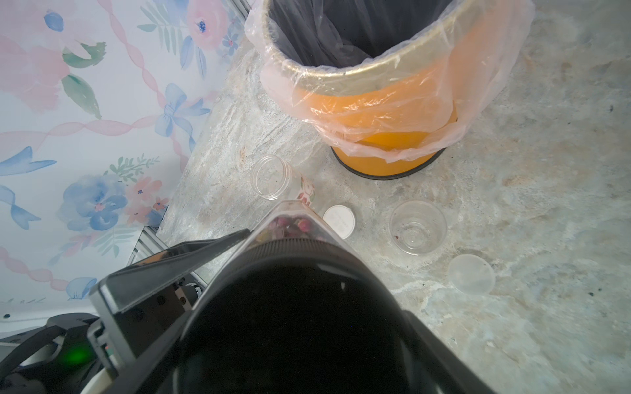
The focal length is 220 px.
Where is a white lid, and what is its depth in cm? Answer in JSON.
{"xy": [338, 216], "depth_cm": 44.1}
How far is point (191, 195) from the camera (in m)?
0.64
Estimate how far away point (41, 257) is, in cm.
53.2
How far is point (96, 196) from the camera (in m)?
0.57
